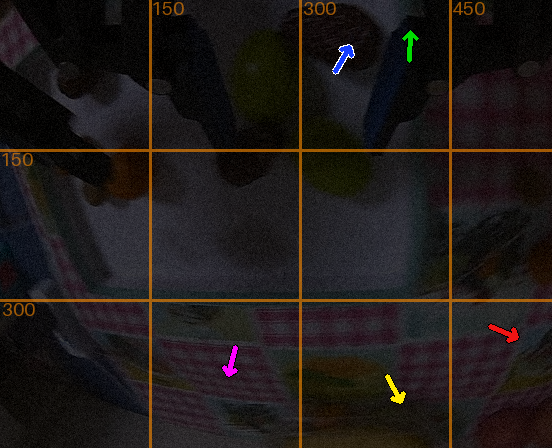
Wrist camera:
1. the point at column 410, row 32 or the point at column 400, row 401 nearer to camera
the point at column 410, row 32
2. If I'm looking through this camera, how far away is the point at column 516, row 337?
8.7 inches
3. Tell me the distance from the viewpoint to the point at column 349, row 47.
5.3 inches
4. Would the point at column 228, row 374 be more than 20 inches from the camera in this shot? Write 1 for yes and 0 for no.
0
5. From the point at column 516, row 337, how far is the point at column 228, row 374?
11.8 inches
